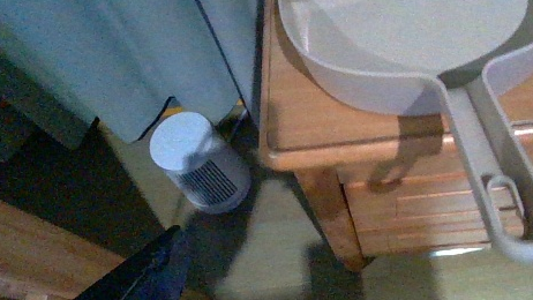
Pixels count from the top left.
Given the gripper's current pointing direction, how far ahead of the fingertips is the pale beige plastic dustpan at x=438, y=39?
11.4 in

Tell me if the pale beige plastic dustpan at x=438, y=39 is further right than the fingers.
yes

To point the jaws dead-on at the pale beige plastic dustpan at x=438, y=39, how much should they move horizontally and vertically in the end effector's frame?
right 3.2 in; down 1.6 in

